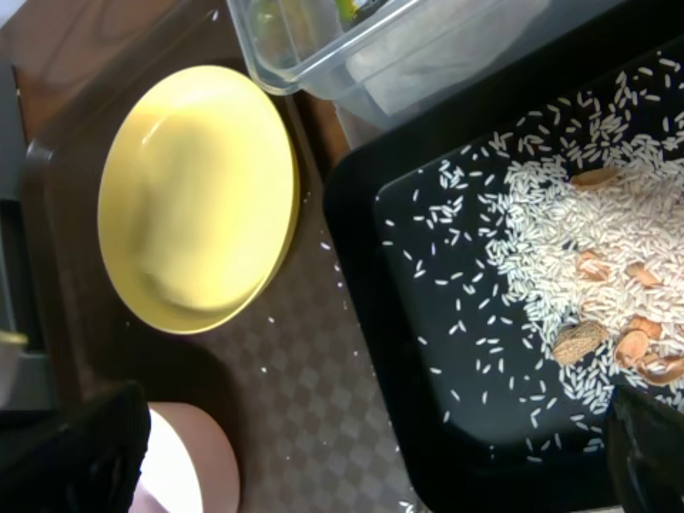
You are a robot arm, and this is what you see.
Horizontally in the image, the black tray at pixel <475, 475> is, relative to the yellow plate at pixel <198, 190>, to the right.
In this shot, the vertical image direction of the dark brown tray at pixel <275, 375> with respect to the black tray at pixel <475, 475> is up.
Which way the dark brown tray at pixel <275, 375> moves to reach the black tray at pixel <475, 475>, left or right in the image: right.
Toward the black tray at pixel <475, 475>, the yellow plate at pixel <198, 190> must move in the image in this vertical direction: down.
